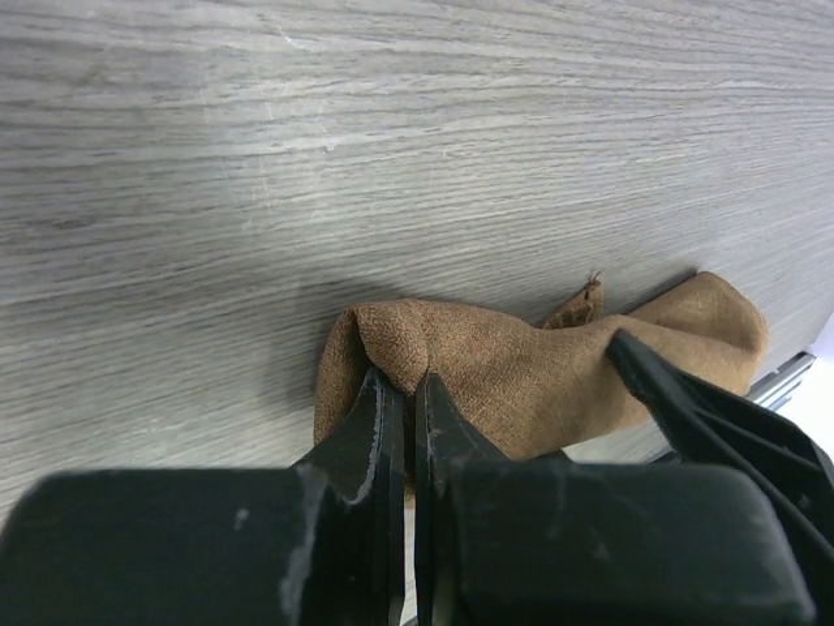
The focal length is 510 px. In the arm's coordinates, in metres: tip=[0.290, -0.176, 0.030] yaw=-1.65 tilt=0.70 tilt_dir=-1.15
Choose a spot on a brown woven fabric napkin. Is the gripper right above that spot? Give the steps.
Brown woven fabric napkin: pixel (540, 390)
Where the gripper would land: (370, 347)
Offset right in the image ~ 0.053 m
Offset up in the image ~ -0.025 m
Image right, in the arm's axes = (cos(yaw), sin(yaw)) = (cos(-1.65), sin(-1.65)) = (-0.079, -0.997)
Image up, in the arm's axes = (-sin(yaw), cos(yaw)) = (0.997, -0.079)
Move = offset right * image right + offset up * image up = 0.053 * (-0.079, -0.997) + (-0.025) * (0.997, -0.079) = (-0.029, -0.051) m
New position = tip + move = (0.290, -0.176) + (-0.029, -0.051) = (0.261, -0.227) m
Distance to move = sqrt((-0.029)**2 + (-0.051)**2) = 0.059 m
Lined up (within 0.02 m)? 0.059 >= 0.02, so no
